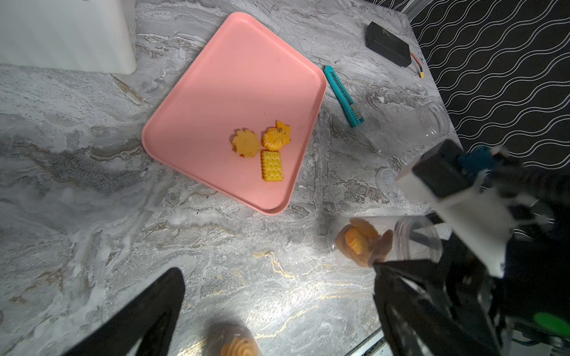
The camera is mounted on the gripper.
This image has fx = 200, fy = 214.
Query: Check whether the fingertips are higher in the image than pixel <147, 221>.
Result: No
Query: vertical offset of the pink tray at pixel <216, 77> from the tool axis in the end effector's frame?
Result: Up by 0.065 meters
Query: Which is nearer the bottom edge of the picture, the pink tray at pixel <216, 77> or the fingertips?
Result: The fingertips
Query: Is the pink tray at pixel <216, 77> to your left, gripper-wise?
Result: Yes
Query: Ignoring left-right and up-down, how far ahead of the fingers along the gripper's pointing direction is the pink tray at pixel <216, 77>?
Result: About 0.290 meters
